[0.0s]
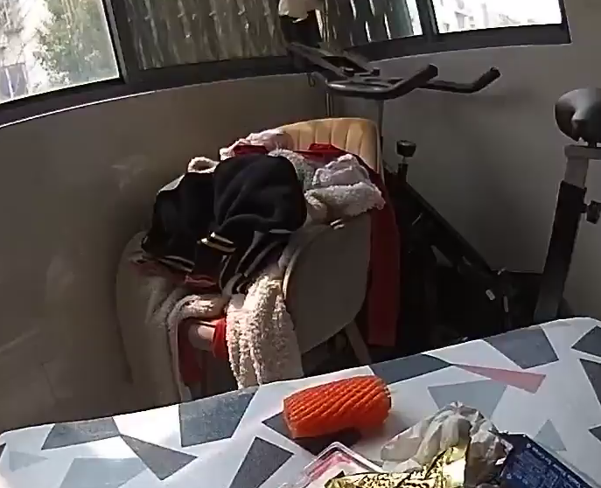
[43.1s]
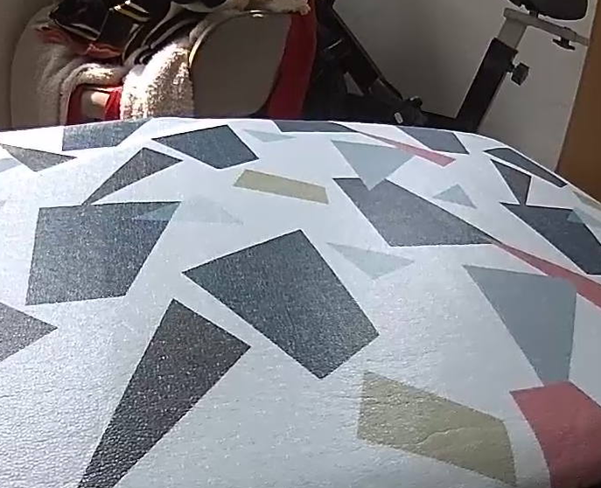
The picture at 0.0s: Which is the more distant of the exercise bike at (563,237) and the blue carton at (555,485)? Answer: The exercise bike
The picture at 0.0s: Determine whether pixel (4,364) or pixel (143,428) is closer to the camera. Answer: Pixel (143,428)
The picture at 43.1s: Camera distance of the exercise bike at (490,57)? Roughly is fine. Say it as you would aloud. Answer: One thousand one hundred fifty-six millimetres
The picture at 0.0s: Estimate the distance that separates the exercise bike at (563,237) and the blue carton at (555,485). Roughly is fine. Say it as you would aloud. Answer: Nine hundred thirty-nine millimetres
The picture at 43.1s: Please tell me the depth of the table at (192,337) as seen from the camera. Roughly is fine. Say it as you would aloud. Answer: Two hundred ninety-one millimetres
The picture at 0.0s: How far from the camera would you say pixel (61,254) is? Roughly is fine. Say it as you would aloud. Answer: One thousand two hundred thirty-two millimetres
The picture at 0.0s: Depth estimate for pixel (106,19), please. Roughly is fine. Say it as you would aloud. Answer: One thousand four hundred seventy-one millimetres
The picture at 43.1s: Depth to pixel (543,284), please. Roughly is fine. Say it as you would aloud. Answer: Four hundred ten millimetres
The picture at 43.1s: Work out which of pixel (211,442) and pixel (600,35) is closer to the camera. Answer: Pixel (211,442)
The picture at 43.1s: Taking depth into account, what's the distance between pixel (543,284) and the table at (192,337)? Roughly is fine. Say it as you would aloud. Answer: Two hundred eighty-six millimetres
